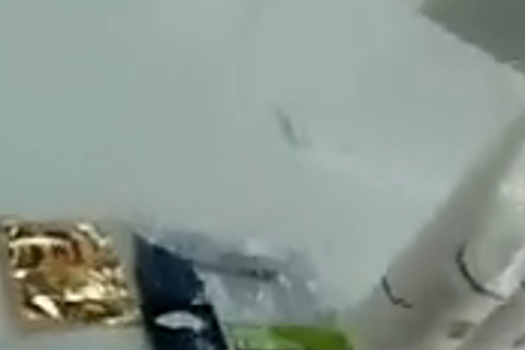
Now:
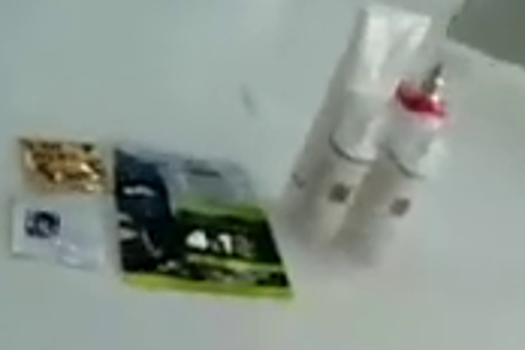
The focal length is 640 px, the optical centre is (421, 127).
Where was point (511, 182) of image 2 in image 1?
out of view
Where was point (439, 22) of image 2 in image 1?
out of view
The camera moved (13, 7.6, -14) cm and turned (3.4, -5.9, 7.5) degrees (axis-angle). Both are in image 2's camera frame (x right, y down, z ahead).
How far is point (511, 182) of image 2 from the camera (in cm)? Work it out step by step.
Match in image 1: out of view, so can't triangulate
Depth: about 82.2 cm
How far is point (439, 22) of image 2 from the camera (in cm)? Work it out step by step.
Match in image 1: out of view, so can't triangulate
Depth: about 316.7 cm
